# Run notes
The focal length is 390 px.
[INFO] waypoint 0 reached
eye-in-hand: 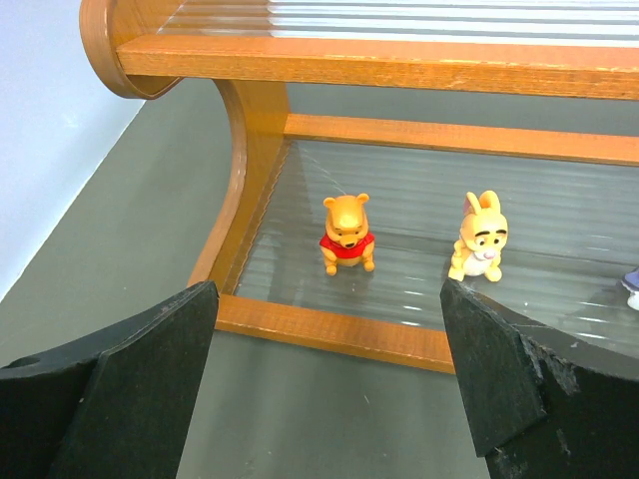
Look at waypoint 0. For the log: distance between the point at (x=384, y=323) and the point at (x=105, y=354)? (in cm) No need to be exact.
The distance of the point at (x=384, y=323) from the point at (x=105, y=354) is about 16 centimetres.

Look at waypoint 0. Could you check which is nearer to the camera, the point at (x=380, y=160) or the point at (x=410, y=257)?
Checking the point at (x=380, y=160) against the point at (x=410, y=257), the one with less depth is the point at (x=410, y=257).

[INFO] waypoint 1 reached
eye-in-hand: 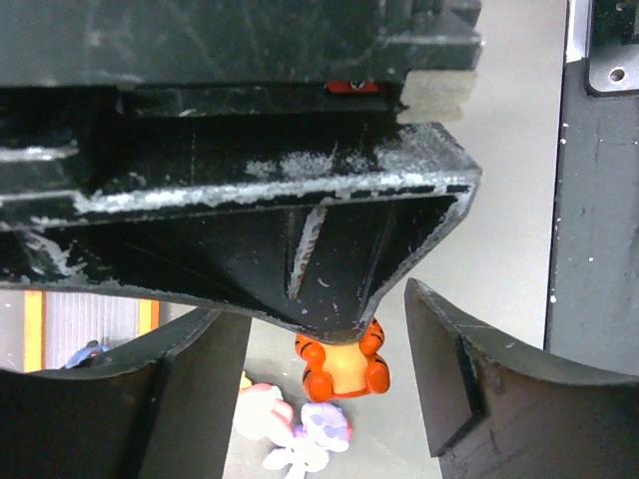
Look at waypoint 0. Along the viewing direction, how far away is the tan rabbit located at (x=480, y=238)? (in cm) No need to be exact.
The distance from the camera to the tan rabbit located at (x=480, y=238) comes out to 20 centimetres.

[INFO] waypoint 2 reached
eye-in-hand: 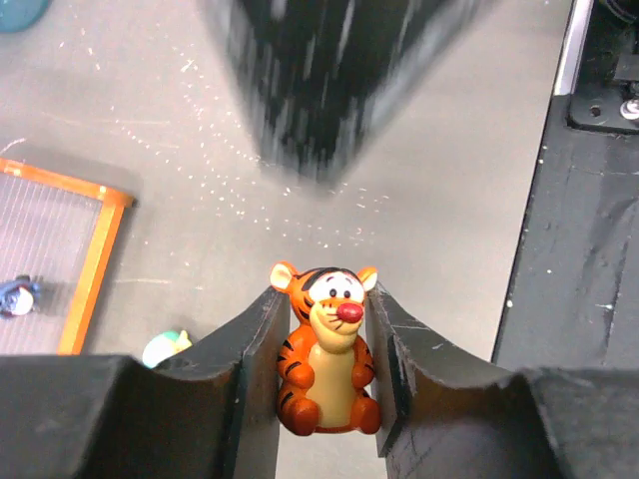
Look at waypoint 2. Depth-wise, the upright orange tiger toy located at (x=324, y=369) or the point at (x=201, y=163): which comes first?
Out of the upright orange tiger toy located at (x=324, y=369) and the point at (x=201, y=163), closest to the camera is the upright orange tiger toy located at (x=324, y=369).

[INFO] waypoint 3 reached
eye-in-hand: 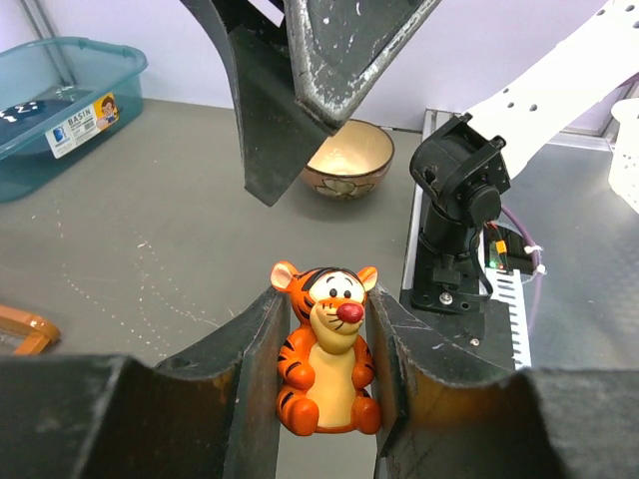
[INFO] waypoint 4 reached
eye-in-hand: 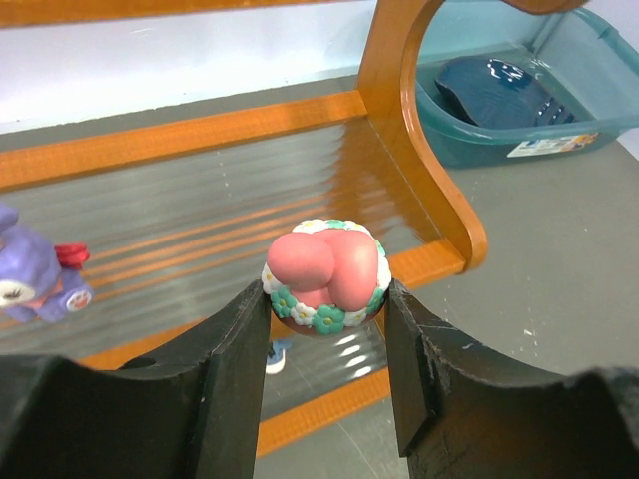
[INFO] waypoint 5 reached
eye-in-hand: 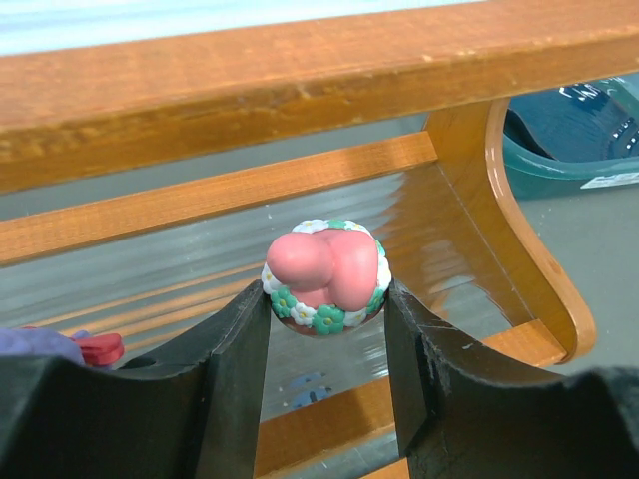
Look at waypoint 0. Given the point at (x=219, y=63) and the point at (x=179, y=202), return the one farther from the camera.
Between the point at (x=179, y=202) and the point at (x=219, y=63), the one that lies farther from the camera is the point at (x=179, y=202).

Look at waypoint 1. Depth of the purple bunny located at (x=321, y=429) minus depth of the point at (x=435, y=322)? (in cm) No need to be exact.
Behind the point at (x=435, y=322), at a greater camera distance, sits the purple bunny located at (x=321, y=429), by 18 centimetres.

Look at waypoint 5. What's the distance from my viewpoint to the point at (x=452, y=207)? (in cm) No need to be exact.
Seen from the camera, the point at (x=452, y=207) lies at a depth of 22 centimetres.

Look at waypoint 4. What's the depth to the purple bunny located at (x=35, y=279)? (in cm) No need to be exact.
Looking through the camera, the purple bunny located at (x=35, y=279) is about 14 centimetres away.

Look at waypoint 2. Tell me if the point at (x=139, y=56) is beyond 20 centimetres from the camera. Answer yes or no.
yes

